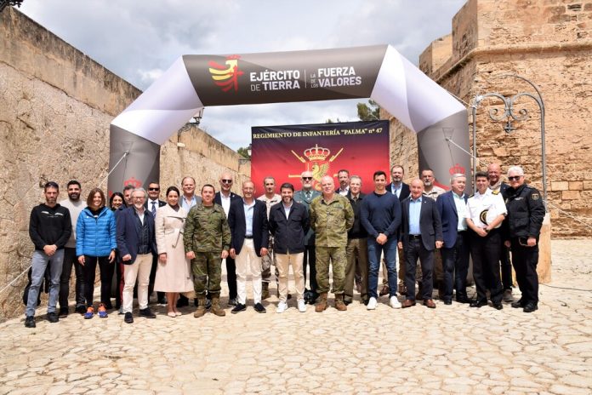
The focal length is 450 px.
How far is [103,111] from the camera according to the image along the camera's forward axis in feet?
24.7

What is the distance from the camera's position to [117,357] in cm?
365

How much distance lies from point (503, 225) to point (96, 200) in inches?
182

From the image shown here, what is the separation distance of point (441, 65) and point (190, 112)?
34.9ft

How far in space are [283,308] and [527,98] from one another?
915cm

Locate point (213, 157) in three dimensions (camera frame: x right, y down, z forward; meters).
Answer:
(-2.66, -1.28, 14.67)

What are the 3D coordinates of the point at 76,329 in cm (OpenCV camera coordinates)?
(-219, 132, 452)

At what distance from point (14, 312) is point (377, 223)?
4.28 m

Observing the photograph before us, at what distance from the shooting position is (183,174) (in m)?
11.9

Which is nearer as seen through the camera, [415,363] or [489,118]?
[415,363]

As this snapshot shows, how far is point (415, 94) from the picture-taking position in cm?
598

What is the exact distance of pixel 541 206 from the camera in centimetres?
495

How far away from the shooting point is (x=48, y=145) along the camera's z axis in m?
5.94

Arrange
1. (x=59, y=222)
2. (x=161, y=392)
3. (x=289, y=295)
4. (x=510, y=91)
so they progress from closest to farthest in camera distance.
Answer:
1. (x=161, y=392)
2. (x=59, y=222)
3. (x=289, y=295)
4. (x=510, y=91)

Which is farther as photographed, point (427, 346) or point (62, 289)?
point (62, 289)

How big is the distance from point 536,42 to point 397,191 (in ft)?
25.4

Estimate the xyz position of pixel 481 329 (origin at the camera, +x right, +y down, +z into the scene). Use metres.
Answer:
(1.73, 1.23, 4.23)

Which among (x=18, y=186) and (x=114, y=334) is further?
(x=18, y=186)

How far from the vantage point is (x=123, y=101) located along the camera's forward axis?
826cm

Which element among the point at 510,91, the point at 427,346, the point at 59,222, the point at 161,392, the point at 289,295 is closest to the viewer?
the point at 161,392

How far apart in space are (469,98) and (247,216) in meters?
8.45

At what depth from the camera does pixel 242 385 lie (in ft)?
9.93

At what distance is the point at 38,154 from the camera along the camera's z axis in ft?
18.6
